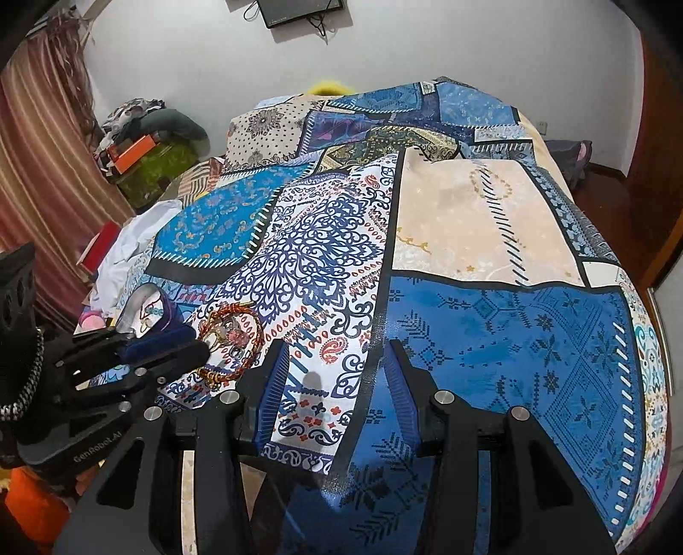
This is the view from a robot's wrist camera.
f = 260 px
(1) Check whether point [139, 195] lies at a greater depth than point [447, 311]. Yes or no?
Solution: yes
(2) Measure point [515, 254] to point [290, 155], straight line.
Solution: 20.6 inches
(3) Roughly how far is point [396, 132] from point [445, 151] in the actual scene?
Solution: 4.8 inches
